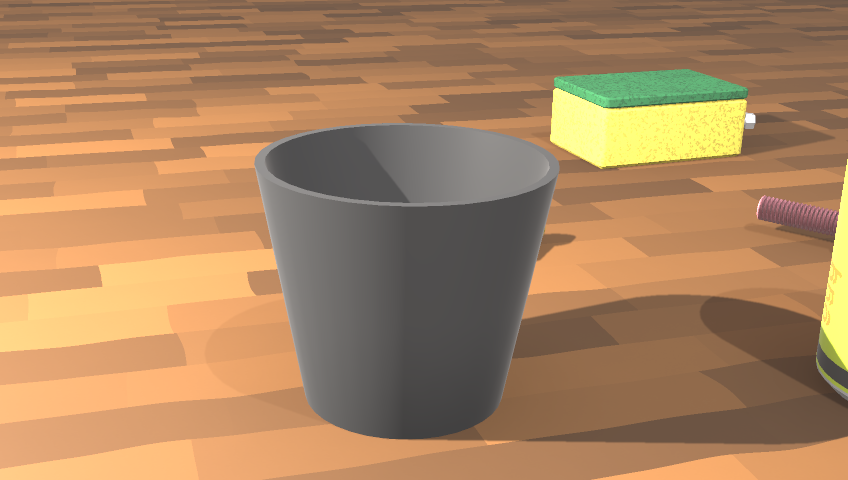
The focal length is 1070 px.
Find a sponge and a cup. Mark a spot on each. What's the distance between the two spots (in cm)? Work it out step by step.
Sponge: pixel (647, 117), depth ≈ 59.5 cm
Cup: pixel (405, 273), depth ≈ 29.0 cm
Gap in the image plane ≈ 15.0 cm
Depth gap = 59.5 - 29.0 = 30.5 cm
Distance = sqrt(gap in the image plane^2 + depth gap^2) = sqrt(15.0^2 + 30.5^2) = 34.0 cm
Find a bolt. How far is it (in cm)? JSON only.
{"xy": [798, 215], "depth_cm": 48.6}
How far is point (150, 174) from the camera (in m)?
0.570
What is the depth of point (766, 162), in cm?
61.8
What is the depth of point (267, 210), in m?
0.310
